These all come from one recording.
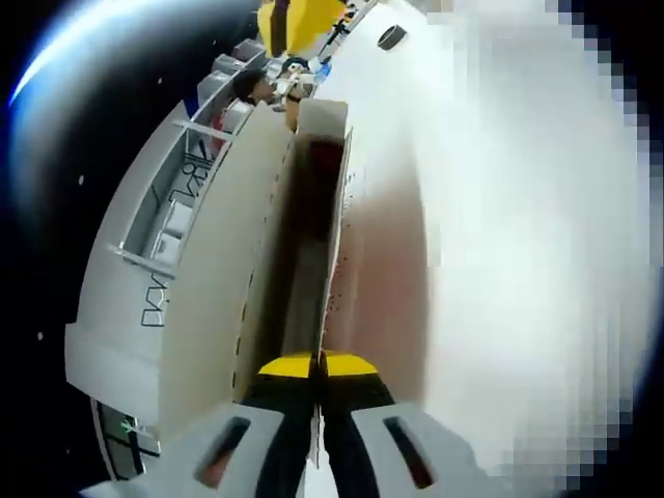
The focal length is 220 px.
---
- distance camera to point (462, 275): 11.2 centimeters
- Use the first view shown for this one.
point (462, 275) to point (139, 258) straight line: 194.6 centimeters
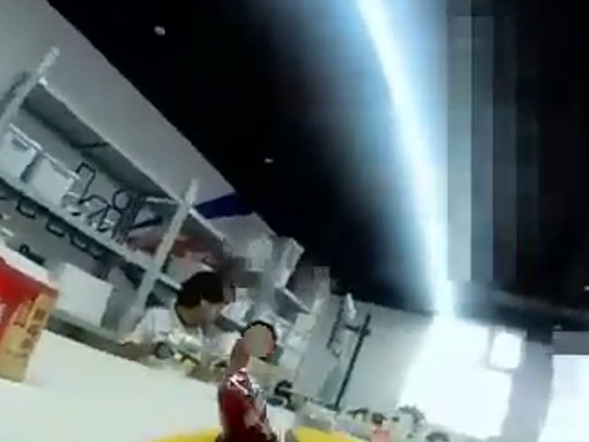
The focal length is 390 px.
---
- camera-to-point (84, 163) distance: 259.9 centimeters
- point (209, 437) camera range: 9.4 centimeters
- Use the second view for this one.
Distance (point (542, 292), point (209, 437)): 438.9 centimeters
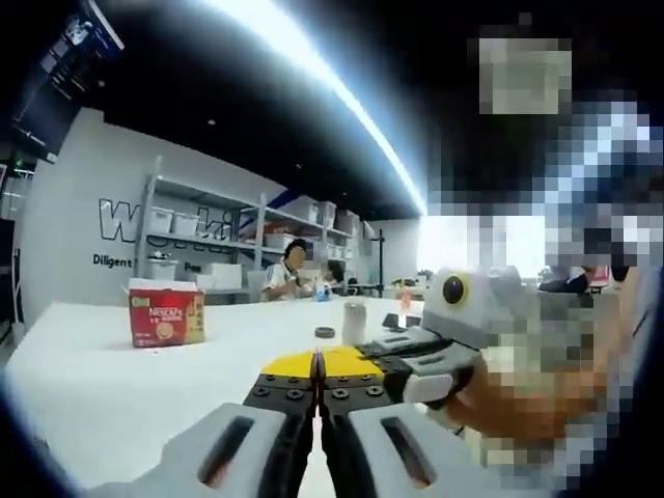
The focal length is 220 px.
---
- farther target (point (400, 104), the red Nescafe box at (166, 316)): Point (400, 104)
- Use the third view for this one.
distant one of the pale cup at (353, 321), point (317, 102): Point (317, 102)
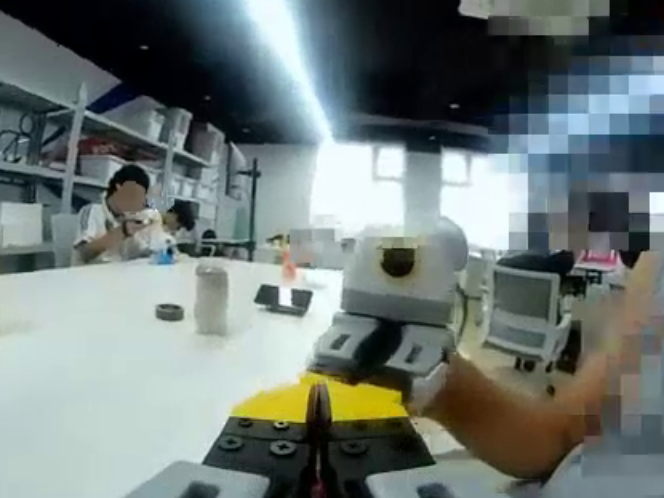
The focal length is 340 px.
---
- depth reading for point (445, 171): 451.2 centimeters
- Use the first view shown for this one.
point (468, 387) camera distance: 8.1 centimeters
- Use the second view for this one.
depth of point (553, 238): 269.0 centimeters
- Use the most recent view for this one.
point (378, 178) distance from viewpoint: 465.7 centimeters
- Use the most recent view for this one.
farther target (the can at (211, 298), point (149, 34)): Point (149, 34)
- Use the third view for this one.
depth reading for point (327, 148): 277.1 centimeters
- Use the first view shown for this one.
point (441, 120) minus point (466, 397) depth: 7.3 centimeters
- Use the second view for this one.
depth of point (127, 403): 69.9 centimeters
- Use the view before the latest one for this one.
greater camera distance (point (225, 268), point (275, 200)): Point (275, 200)
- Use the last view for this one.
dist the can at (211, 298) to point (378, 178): 421.2 centimeters
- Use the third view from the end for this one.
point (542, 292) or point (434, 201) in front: Point (434, 201)
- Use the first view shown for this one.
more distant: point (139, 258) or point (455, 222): Point (139, 258)
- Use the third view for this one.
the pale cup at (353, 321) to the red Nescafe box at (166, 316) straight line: 58.2 centimeters
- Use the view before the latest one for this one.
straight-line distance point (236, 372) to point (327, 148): 290.9 centimeters
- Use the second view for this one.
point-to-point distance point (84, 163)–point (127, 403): 242.5 centimeters
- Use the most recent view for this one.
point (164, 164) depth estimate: 340.3 centimeters
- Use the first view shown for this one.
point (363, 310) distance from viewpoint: 18.4 centimeters
